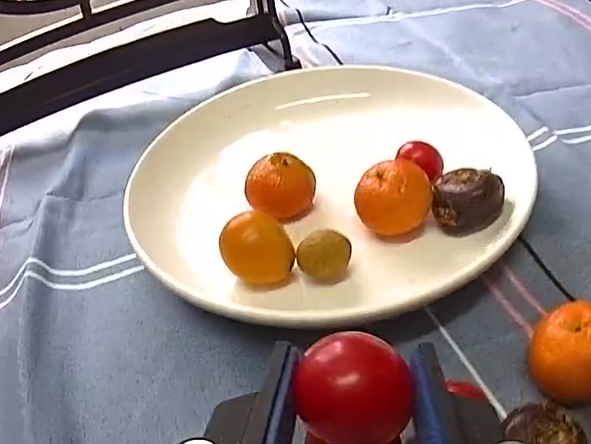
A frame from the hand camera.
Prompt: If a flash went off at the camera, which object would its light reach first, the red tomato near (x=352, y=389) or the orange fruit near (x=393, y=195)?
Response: the red tomato

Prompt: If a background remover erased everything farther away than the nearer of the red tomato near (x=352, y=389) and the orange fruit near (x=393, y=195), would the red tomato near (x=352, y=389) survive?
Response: yes

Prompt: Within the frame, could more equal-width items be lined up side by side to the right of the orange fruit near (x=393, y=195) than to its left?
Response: no

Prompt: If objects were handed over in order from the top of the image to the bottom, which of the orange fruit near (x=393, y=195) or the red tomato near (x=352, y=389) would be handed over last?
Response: the red tomato

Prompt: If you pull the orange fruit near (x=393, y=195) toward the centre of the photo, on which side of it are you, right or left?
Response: left

